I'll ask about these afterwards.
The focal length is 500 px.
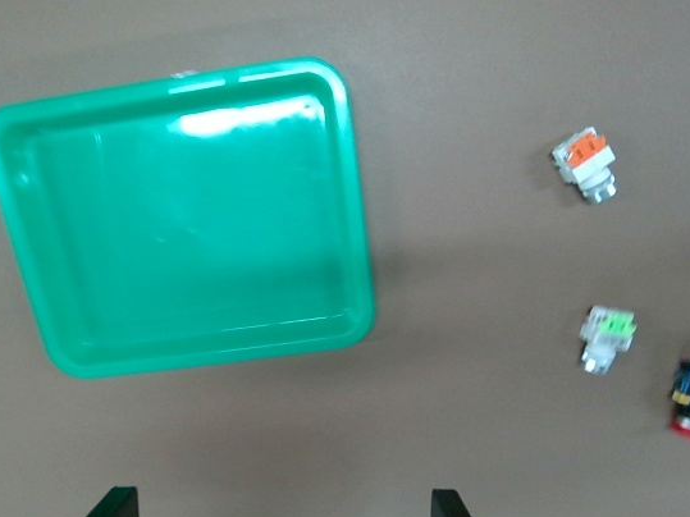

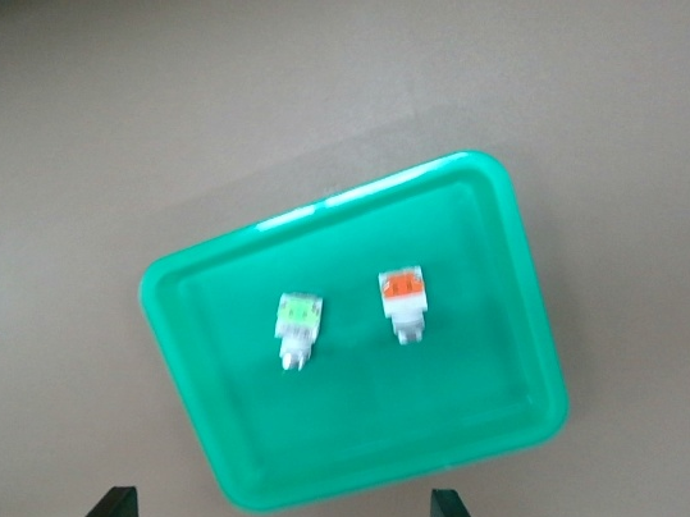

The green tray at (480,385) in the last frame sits 0.458 m from the camera.
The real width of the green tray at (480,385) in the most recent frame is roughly 0.330 m.
